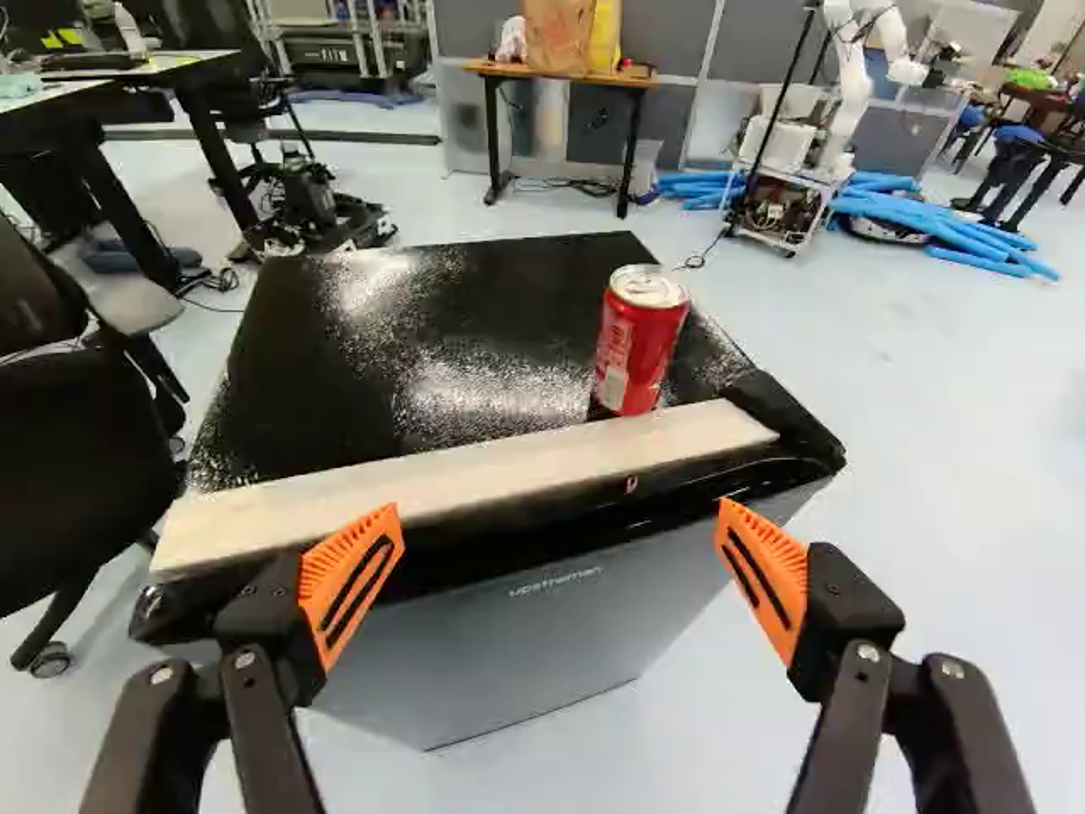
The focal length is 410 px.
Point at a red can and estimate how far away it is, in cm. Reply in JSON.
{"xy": [646, 306], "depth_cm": 25.6}
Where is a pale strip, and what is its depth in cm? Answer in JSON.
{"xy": [212, 529], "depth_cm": 24.0}
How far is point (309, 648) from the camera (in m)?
0.12
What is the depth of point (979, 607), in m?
1.06
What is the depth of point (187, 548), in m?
0.23
